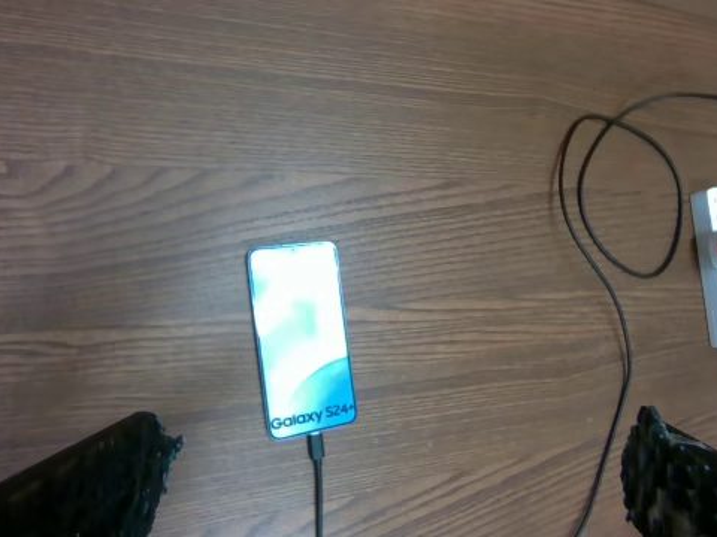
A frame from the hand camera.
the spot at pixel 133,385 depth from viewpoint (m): 0.38
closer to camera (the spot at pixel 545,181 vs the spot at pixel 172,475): spot at pixel 172,475
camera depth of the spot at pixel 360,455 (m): 0.43
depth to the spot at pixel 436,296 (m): 0.47
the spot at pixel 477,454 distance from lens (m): 0.46
